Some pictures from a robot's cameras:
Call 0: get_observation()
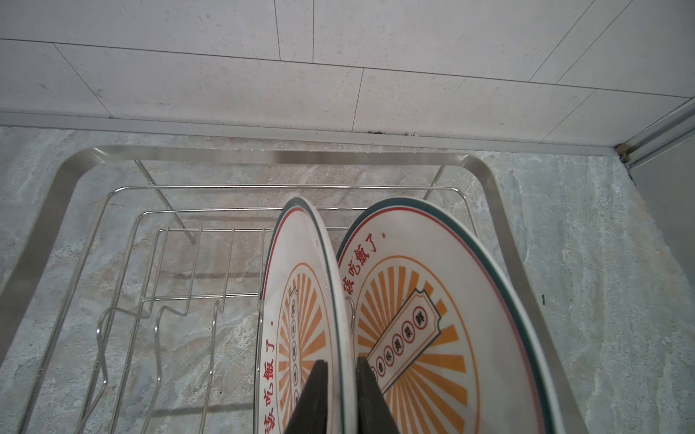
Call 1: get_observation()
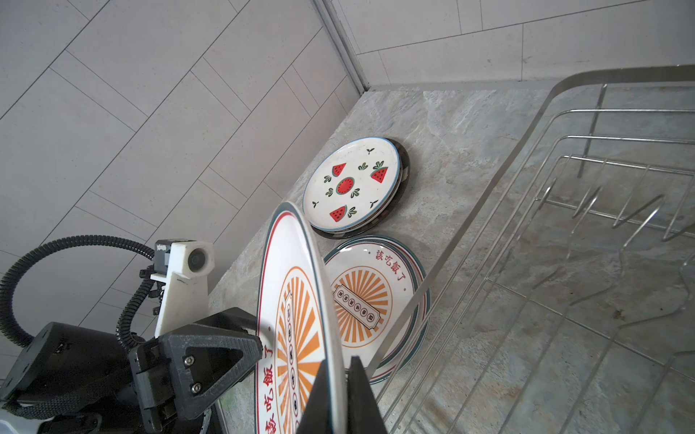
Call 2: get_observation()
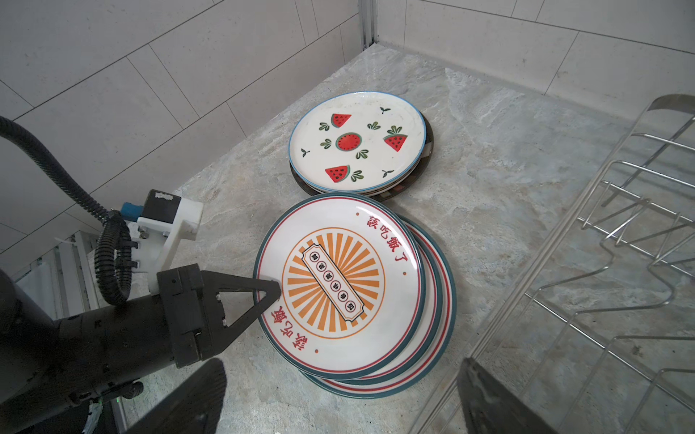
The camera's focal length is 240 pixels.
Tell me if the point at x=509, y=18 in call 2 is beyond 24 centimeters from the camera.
yes
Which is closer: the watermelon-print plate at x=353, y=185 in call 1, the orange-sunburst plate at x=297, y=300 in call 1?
the orange-sunburst plate
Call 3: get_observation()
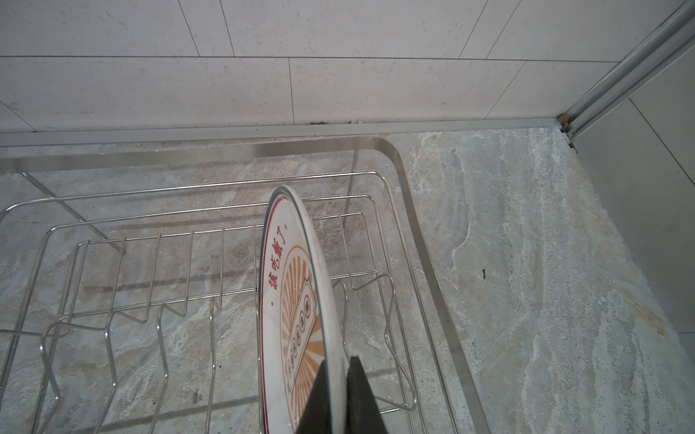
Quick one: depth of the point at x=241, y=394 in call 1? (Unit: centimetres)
approx. 41.5 centimeters
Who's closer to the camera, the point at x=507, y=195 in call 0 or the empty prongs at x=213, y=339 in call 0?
the empty prongs at x=213, y=339 in call 0
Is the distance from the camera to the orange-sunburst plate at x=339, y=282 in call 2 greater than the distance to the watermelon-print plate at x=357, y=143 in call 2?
no
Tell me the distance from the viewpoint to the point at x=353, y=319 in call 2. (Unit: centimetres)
approx. 24.9 centimeters
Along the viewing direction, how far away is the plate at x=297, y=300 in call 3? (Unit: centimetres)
approx. 15.2 centimeters
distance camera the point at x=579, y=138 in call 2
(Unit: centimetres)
approx. 34.4 centimeters
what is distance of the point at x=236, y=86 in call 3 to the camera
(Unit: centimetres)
approx. 30.4 centimeters
